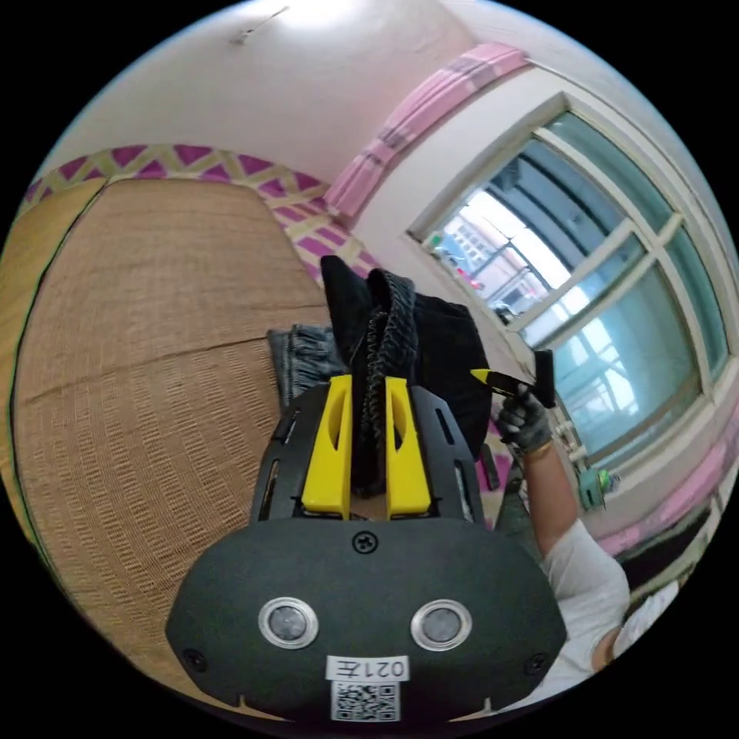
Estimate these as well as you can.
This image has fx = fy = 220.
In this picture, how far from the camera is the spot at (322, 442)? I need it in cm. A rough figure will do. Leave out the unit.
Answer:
8
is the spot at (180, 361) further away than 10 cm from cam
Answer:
yes
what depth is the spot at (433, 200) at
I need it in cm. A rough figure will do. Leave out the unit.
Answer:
87
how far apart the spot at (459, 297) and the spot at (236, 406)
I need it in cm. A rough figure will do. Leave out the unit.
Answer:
98
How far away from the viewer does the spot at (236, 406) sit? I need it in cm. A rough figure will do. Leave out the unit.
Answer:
31
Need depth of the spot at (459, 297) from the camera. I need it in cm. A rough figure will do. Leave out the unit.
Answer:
94
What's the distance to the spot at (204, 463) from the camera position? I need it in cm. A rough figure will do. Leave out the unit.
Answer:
23
